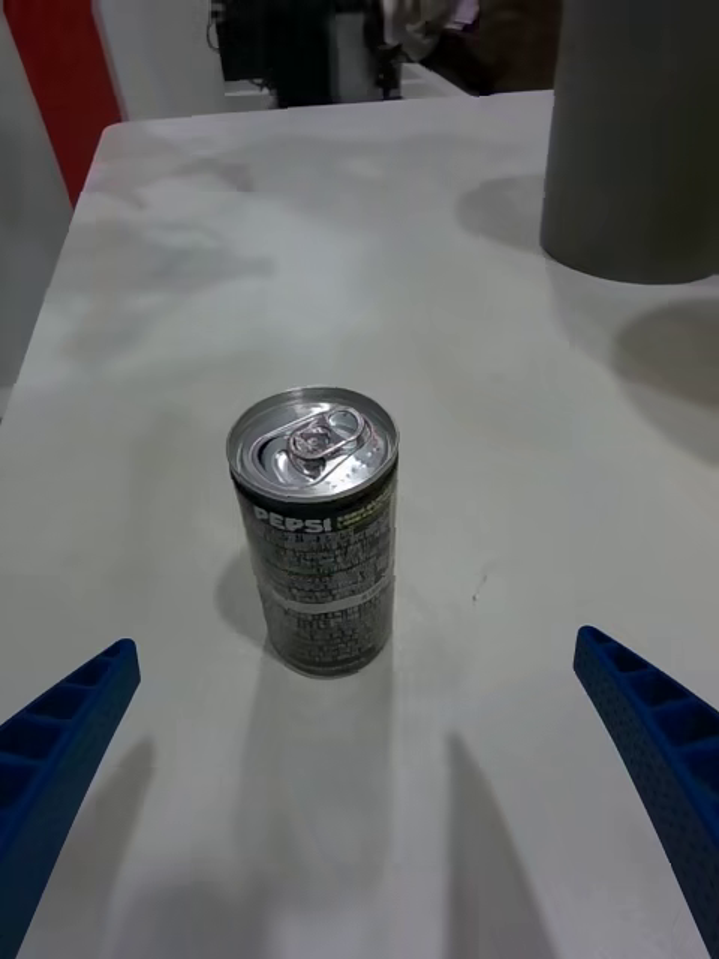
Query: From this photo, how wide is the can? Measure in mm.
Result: 48
